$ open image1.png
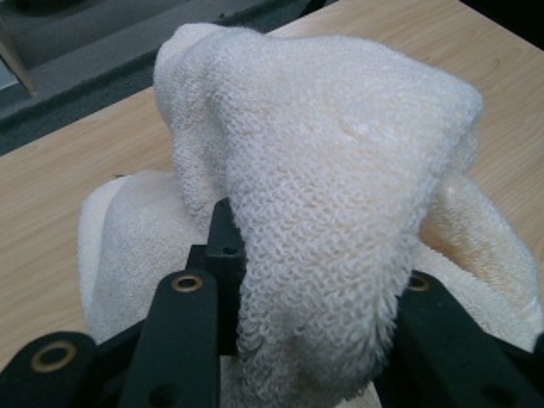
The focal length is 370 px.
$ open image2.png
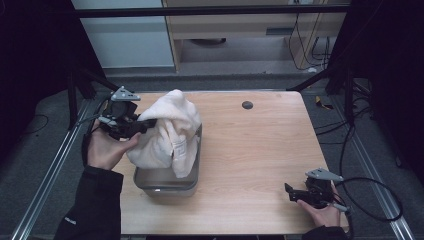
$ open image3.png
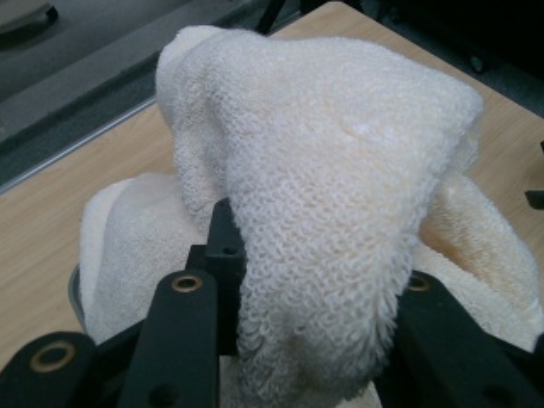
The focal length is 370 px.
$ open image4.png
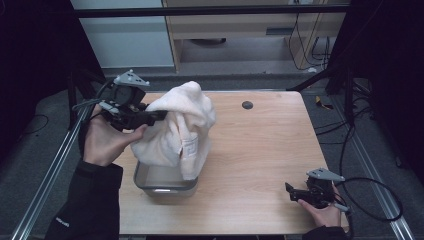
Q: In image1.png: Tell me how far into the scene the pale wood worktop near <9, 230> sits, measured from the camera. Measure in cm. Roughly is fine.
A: From where the picture was taken, the pale wood worktop near <9, 230> is about 40 centimetres away.
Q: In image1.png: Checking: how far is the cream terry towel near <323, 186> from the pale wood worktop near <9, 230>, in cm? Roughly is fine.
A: Straight-line distance, the cream terry towel near <323, 186> to the pale wood worktop near <9, 230>: 45 centimetres.
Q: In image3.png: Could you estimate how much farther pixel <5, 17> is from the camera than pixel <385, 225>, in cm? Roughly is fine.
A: The distance from the camera to pixel <5, 17> exceeds that to pixel <385, 225> by 109 centimetres.
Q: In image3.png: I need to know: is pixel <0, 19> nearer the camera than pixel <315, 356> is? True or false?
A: False.
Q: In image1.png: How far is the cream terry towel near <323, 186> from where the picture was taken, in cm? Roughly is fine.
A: The scene depth at the cream terry towel near <323, 186> is 8 centimetres.
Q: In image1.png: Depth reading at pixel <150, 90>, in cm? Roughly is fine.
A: The depth of pixel <150, 90> is 51 centimetres.
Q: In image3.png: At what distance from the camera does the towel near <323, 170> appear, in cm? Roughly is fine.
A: From the look of it, the towel near <323, 170> is 8 centimetres from the camera.
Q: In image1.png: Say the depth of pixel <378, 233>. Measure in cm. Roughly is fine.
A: The picture puts pixel <378, 233> at a depth of 7 centimetres.
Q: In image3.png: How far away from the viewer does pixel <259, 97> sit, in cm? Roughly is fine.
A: Pixel <259, 97> is at a depth of 9 centimetres.
